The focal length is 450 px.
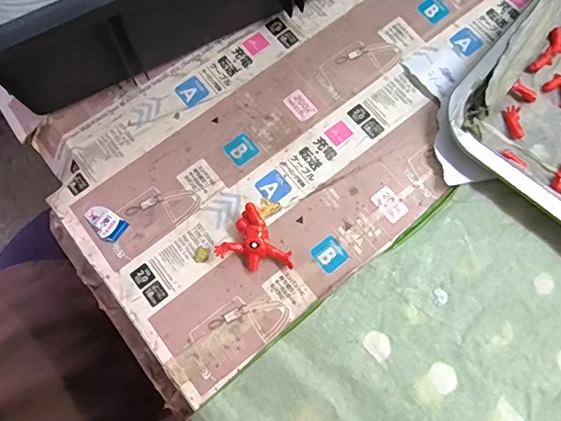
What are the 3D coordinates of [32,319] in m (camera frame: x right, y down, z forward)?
(-0.239, 0.106, 0.418)

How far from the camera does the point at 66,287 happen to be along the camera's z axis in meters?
0.447

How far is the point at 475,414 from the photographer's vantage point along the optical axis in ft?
0.920

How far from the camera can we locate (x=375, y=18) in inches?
14.06

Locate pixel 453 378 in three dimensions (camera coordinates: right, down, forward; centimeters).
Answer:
(10.6, 10.3, 28.5)

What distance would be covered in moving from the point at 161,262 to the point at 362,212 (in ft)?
0.459

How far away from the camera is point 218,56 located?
0.341m

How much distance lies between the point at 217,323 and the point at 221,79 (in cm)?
17.8

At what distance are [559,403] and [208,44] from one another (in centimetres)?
33.5

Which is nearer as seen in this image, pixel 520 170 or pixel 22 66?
pixel 22 66

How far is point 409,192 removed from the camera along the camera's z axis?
0.320m

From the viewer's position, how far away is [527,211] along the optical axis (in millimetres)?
319

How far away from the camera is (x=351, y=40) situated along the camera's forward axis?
1.149ft

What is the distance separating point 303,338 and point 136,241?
127 millimetres

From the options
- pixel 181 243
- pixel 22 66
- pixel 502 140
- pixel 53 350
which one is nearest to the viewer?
pixel 22 66

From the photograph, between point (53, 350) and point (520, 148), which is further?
point (53, 350)

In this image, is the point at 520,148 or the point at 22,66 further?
the point at 520,148

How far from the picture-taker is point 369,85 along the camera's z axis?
34.1 cm

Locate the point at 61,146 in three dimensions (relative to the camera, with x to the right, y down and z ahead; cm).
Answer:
(-16.0, -4.7, 31.8)

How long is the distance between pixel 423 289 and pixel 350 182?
0.085m

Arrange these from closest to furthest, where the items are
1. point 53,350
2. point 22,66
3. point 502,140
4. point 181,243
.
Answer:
point 22,66 → point 181,243 → point 502,140 → point 53,350

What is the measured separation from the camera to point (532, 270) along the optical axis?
0.308 m

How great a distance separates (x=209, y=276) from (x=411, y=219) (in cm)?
14.2
